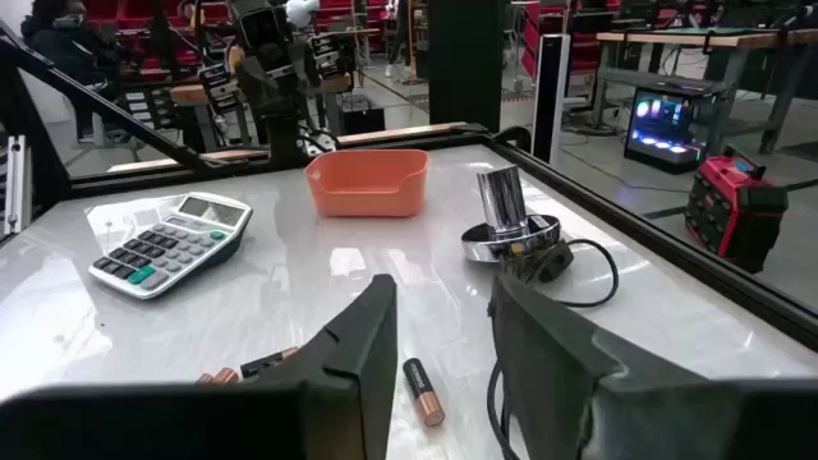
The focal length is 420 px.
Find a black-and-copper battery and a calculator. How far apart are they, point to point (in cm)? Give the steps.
Black-and-copper battery: pixel (427, 401), depth ≈ 26.6 cm
Calculator: pixel (192, 242), depth ≈ 47.7 cm
Gap in the image plane ≈ 27.8 cm
Depth gap = 47.7 - 26.6 = 21.1 cm
Total distance = √(gap in the image plane² + depth gap²) = √(27.8² + 21.1²) = 34.9 cm
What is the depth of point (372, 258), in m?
0.452
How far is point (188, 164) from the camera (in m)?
0.714
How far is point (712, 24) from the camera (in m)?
3.121
